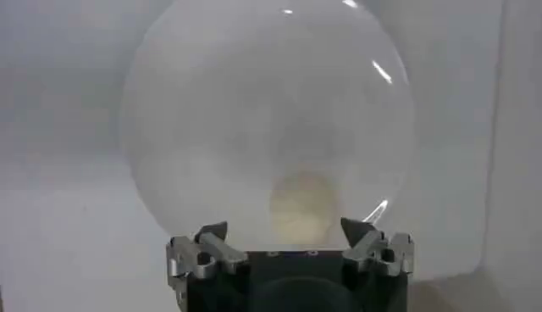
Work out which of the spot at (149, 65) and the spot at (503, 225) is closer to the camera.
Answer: spot at (149, 65)
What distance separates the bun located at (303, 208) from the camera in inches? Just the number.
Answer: 12.7
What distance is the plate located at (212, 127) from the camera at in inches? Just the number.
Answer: 11.5
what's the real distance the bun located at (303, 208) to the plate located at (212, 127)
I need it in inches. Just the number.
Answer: 5.4
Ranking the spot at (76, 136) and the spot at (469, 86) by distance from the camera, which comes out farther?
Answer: spot at (469, 86)
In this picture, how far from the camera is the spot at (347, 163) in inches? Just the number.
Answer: 12.8
